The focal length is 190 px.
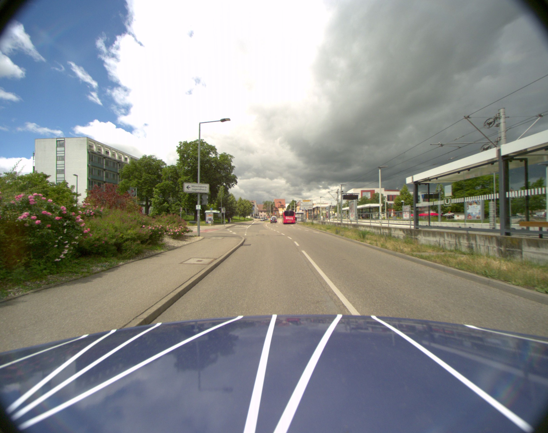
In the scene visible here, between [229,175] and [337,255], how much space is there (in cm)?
3772

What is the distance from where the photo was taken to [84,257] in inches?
220

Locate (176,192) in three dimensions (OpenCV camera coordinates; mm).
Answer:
(-22438, -5963, 43816)

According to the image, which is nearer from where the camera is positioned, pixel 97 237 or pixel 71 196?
pixel 97 237

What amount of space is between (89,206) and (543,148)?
1626cm

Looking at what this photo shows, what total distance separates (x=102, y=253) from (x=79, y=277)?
4.48 feet

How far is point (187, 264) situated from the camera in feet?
21.8

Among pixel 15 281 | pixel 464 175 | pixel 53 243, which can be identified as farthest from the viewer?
pixel 464 175

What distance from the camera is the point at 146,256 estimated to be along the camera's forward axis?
734 cm

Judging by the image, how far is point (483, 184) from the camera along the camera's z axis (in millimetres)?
49164

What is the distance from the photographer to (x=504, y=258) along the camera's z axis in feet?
18.2

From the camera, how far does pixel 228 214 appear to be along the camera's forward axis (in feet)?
178

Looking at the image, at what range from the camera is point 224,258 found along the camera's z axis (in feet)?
25.0

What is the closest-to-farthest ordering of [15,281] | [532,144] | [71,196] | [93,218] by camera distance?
[15,281] → [532,144] → [71,196] → [93,218]

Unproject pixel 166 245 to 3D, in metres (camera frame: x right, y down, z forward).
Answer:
(-5.31, 1.31, 9.37)

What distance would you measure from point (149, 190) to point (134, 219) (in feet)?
136

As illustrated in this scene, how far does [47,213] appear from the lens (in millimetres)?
4444

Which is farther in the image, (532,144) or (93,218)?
(93,218)

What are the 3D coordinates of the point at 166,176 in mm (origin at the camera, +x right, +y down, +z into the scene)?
(-23191, -9044, 41079)

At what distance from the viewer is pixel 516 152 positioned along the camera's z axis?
5255 mm

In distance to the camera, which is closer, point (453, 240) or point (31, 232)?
point (31, 232)

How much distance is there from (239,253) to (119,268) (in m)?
4.53

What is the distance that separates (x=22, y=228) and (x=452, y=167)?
1215 cm
